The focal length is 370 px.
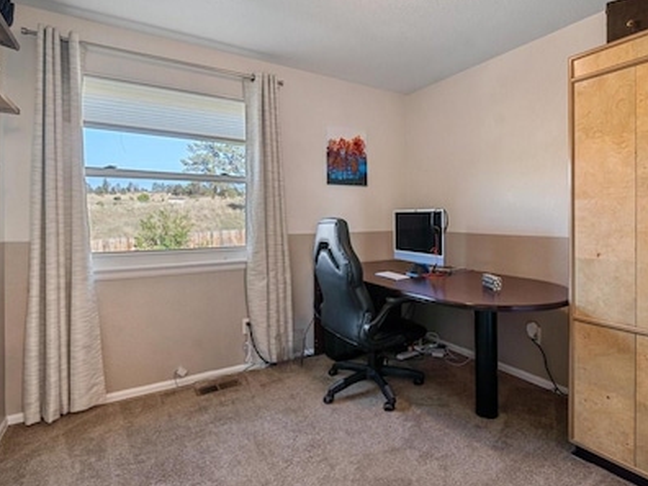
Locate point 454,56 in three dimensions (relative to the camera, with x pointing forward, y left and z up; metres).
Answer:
(2.86, -1.09, 1.53)

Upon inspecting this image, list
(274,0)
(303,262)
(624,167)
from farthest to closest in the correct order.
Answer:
(303,262) > (274,0) > (624,167)

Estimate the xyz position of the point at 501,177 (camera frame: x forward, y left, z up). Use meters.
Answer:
(2.80, -1.46, 0.53)

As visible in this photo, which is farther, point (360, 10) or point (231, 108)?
point (231, 108)

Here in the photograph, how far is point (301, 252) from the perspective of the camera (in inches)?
133

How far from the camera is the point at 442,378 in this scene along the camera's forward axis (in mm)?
2755

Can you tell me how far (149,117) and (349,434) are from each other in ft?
8.39

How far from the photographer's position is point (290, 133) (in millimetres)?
3312

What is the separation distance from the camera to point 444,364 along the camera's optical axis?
9.99 ft

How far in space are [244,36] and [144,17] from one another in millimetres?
625

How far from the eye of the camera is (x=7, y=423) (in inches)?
98.7

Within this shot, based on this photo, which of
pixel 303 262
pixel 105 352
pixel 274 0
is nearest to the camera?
pixel 274 0

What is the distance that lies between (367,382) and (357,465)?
963 mm

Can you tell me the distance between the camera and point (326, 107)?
11.3 feet

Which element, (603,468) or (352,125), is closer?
(603,468)

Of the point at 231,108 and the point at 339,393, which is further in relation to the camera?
the point at 231,108

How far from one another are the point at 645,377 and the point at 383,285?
148 cm

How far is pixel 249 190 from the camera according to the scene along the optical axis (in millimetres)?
3106

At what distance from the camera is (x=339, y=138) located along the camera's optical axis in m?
3.51

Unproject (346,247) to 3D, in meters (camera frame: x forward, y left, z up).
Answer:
(2.28, -0.16, -0.03)

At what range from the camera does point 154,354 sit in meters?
2.89

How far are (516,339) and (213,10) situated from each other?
3.15 metres

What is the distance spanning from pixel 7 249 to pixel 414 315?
10.2ft
